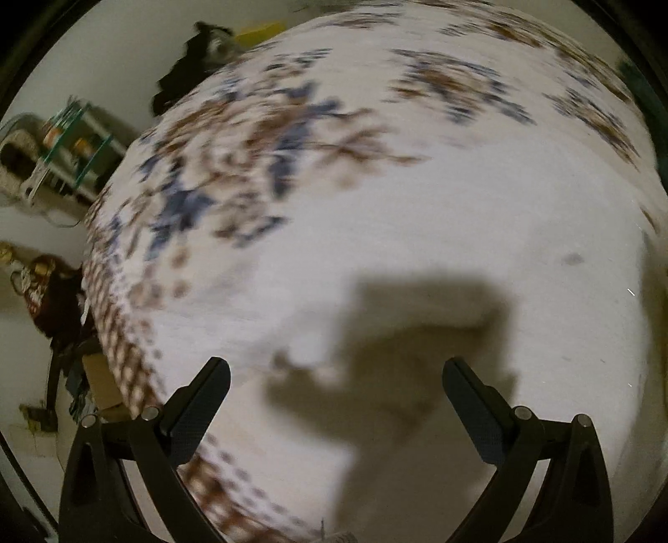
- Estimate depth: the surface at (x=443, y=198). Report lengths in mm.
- It's 184 mm away.
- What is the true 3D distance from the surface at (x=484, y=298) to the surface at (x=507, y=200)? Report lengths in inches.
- Just about 3.6 in.
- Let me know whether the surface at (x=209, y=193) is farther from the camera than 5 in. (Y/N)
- Y
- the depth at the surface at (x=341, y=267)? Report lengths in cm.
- Approximately 18.1 cm.
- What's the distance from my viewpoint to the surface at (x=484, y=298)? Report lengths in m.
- Looks like 0.157 m.
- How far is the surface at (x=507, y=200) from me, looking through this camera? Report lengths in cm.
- Depth: 17.4 cm.
